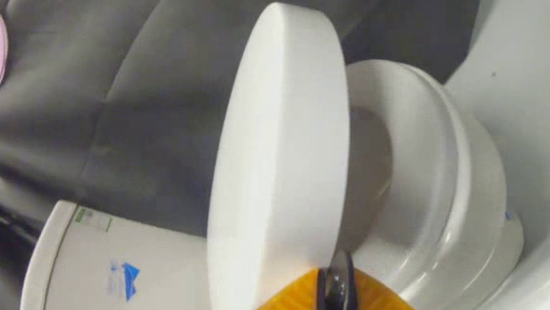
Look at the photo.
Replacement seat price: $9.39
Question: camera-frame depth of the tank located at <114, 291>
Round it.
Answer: 41 cm

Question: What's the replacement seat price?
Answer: $9.39

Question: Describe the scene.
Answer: A close, tilted view shows glossy white toilet parts, with a thick white oval piece standing upright in the middle. Dark, creased material fills the background at upper left. An orange and black part of the gripper shows at the bottom edge.

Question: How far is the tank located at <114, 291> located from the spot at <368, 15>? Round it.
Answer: 69 cm

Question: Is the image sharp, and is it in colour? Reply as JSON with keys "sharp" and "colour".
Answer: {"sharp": false, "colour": true}

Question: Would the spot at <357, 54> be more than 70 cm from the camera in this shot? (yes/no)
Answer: No

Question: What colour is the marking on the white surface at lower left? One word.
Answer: Blue

